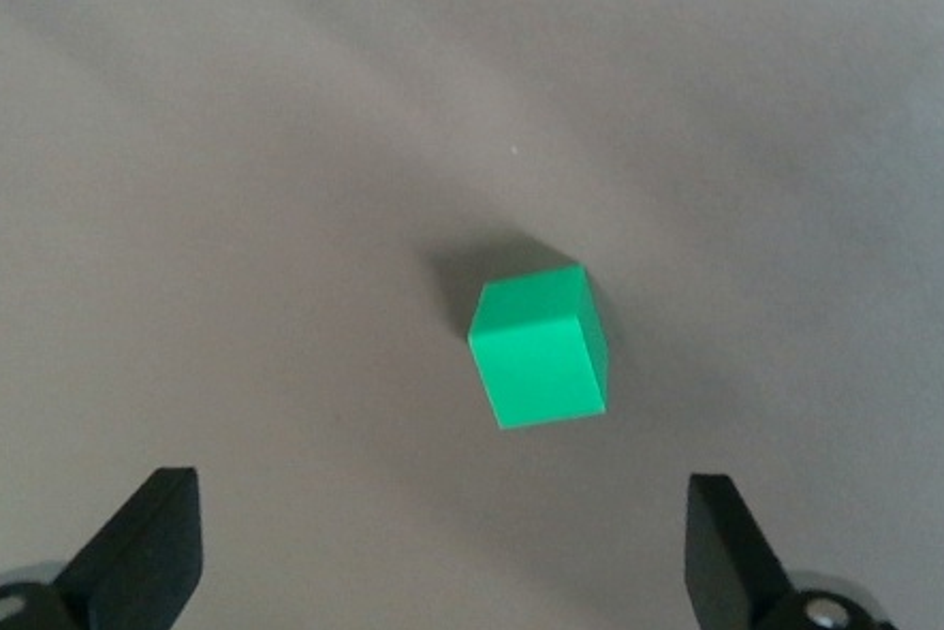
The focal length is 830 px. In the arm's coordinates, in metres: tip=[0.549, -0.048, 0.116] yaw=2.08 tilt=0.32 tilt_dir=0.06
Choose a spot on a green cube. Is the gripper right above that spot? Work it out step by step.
Green cube: pixel (537, 347)
Spot straight below the gripper: (503, 310)
Error right in the image ≈ 0.011 m
Error up in the image ≈ -0.007 m
Image right, in the arm's axes = (cos(yaw), sin(yaw)) = (cos(2.08), sin(2.08)) = (-0.487, 0.873)
Image up, in the arm's axes = (-sin(yaw), cos(yaw)) = (-0.873, -0.487)
Move = error right · image right + error up · image up = 0.011 · (-0.487, 0.873) + (-0.007) · (-0.873, -0.487) = (0.001, 0.013) m
New position = tip + move = (0.549, -0.048) + (0.001, 0.013) = (0.550, -0.035) m
Length of the move = √(0.001² + 0.013²) = 0.013 m
Lined up (within 0.02 m)? 0.013 < 0.02, so yes
